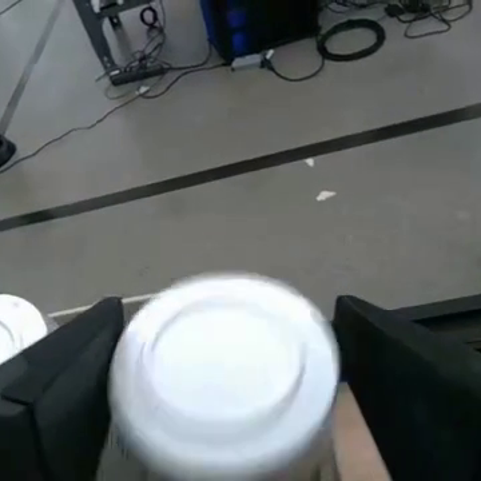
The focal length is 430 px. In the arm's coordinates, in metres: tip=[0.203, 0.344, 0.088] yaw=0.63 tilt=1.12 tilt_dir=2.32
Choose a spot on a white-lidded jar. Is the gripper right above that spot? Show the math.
White-lidded jar: at (222, 361)
Spot straight below the gripper: (225, 320)
Error right in the image ~ 0.001 m
Error up in the image ~ -0.018 m
Image right, in the arm's axes = (cos(yaw), sin(yaw)) = (cos(0.63), sin(0.63)) = (0.808, 0.589)
Image up, in the arm's axes = (-sin(yaw), cos(yaw)) = (-0.589, 0.808)
Move = error right * image right + error up * image up = 0.001 * (0.808, 0.589) + (-0.018) * (-0.589, 0.808) = (0.011, -0.014) m
Target = tip + move = (0.203, 0.344) + (0.011, -0.014) = (0.214, 0.330) m
Distance to move = sqrt(0.011**2 + (-0.014)**2) = 0.018 m
Lined up (within 0.02 m)? 0.018 < 0.02, so yes
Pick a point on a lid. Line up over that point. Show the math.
Lid: at (142, 401)
Spot straight below the gripper: (225, 320)
Error right in the image ~ -0.016 m
Error up in the image ~ -0.025 m
Image right, in the arm's axes = (cos(yaw), sin(yaw)) = (cos(0.63), sin(0.63)) = (0.808, 0.589)
Image up, in the arm's axes = (-sin(yaw), cos(yaw)) = (-0.589, 0.808)
Move = error right * image right + error up * image up = -0.016 * (0.808, 0.589) + (-0.025) * (-0.589, 0.808) = (0.002, -0.030) m
Target = tip + move = (0.203, 0.344) + (0.002, -0.030) = (0.205, 0.314) m
Distance to move = sqrt(0.002**2 + (-0.030)**2) = 0.030 m
Lined up before the move (within 0.02 m)? 0.030 >= 0.02, so no
